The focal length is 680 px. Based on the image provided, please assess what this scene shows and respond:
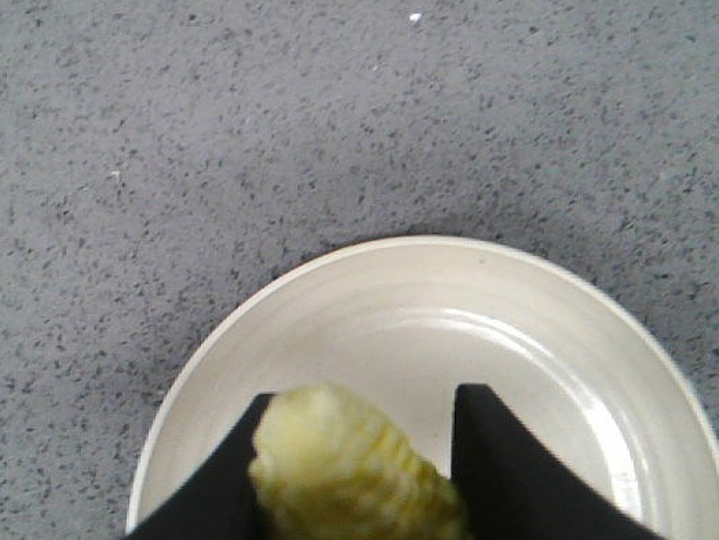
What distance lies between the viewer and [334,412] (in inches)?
4.09

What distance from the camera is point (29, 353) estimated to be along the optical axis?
0.865ft

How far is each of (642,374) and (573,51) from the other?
13.4 cm

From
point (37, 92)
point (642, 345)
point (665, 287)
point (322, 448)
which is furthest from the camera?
point (37, 92)

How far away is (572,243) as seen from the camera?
0.868 feet

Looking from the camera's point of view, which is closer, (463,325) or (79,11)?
(463,325)

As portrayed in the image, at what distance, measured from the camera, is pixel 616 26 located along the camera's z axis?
0.28 m

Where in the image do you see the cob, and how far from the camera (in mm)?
(358, 500), 89 mm

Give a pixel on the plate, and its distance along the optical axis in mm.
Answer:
(536, 335), 245 mm

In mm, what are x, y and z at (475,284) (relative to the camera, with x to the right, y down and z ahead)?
(42, 5, 242)

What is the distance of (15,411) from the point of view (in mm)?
260

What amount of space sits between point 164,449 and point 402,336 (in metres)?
0.09

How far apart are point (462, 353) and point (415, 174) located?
0.242 ft

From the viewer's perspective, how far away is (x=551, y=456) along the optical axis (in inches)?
3.61

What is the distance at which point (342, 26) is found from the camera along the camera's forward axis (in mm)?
284

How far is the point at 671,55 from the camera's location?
278 millimetres

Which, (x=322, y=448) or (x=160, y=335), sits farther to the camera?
(x=160, y=335)

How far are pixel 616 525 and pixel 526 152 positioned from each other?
21.4 cm

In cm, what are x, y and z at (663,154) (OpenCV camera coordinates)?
(12.1, -4.6, 27.1)
